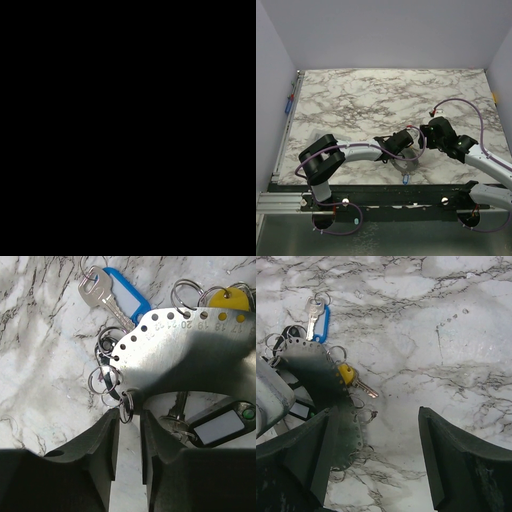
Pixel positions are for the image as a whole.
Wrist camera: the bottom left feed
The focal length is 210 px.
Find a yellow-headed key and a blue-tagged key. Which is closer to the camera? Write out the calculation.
Yellow-headed key: at (229, 300), depth ≈ 11.8 cm
Blue-tagged key: at (119, 296), depth ≈ 14.3 cm
Comparison: 11.8 < 14.3
Closer to the camera: yellow-headed key
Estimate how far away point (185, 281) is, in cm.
12.9
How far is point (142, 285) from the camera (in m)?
0.137
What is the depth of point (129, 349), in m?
0.139
